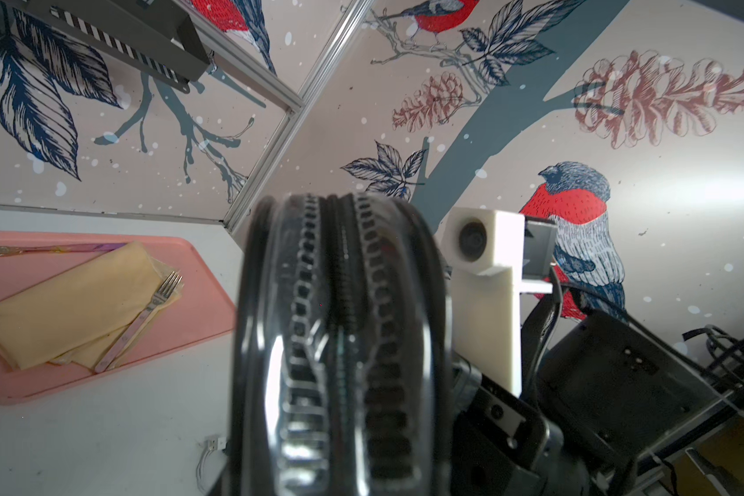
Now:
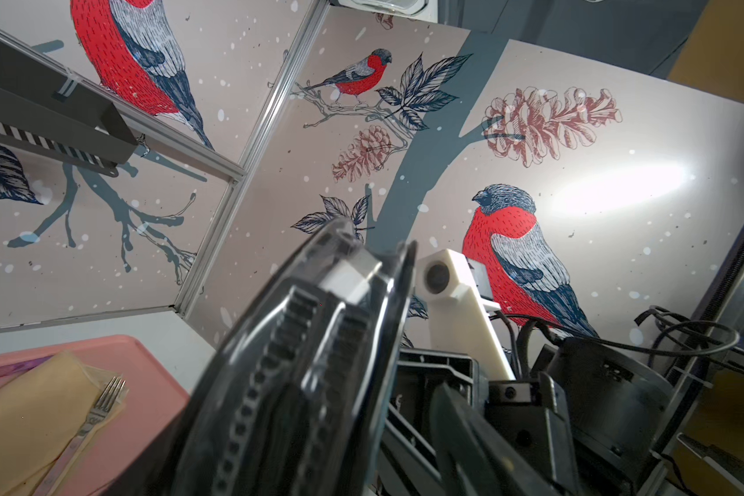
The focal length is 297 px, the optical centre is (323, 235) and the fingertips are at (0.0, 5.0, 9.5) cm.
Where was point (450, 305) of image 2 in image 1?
[479, 281]
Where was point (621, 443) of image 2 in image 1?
[614, 430]
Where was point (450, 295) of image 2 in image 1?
[482, 272]
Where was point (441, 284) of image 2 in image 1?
[475, 249]
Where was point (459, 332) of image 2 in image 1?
[478, 315]
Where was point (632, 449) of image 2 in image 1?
[625, 439]
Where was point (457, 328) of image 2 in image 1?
[478, 309]
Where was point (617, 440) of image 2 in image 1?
[609, 427]
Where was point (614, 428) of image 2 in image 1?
[612, 415]
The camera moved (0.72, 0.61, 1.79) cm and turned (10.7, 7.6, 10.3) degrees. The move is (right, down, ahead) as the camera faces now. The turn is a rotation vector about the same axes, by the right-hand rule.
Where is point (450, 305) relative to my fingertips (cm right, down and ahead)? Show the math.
Same point in image 1: (479, 281)
Lens distortion: small
Corrected for the turn = (479, 281) rotated by (-10.7, -7.6, -10.3) degrees = (447, 310)
Parallax in y = 310 − 305 = 5 px, too small to triangulate
Estimated depth ≈ 20.1 cm
Right of the camera ≈ 8.6 cm
Down from the camera ≈ 4.5 cm
From the fingertips = (right, down, depth) − fingertips = (8.6, 4.5, 20.1) − (0.0, 5.0, 9.5) = (8.6, -0.5, 10.6) cm
Would the fingertips close on that exact spot? no
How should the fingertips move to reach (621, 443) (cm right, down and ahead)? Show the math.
Same point in image 1: (614, 430)
Lens distortion: small, but non-square pixels can throw off triangulation
Estimated depth ≈ 17.0 cm
Right of the camera ≈ 17.1 cm
Down from the camera ≈ 11.2 cm
From the fingertips = (right, down, depth) − fingertips = (17.1, 11.2, 17.0) − (0.0, 5.0, 9.5) = (17.1, 6.2, 7.5) cm
Would the fingertips close on that exact spot? no
